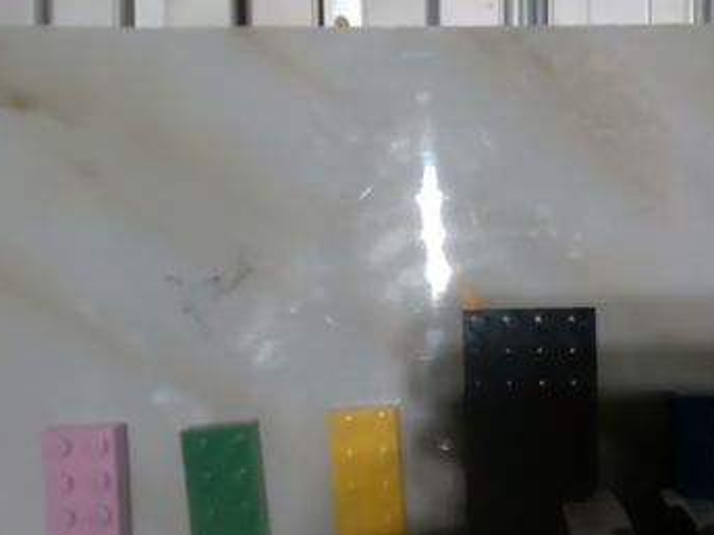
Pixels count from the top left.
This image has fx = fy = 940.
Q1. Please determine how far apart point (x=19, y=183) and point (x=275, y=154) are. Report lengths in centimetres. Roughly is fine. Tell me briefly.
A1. Around 6 centimetres, point to point.

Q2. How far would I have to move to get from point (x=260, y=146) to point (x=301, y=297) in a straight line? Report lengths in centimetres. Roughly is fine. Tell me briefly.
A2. Looks like 4 centimetres.

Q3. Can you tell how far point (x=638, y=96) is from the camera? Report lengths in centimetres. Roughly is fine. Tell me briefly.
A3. Roughly 22 centimetres from the viewpoint.

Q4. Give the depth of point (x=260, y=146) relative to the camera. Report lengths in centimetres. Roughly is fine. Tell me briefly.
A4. Maybe 23 centimetres.

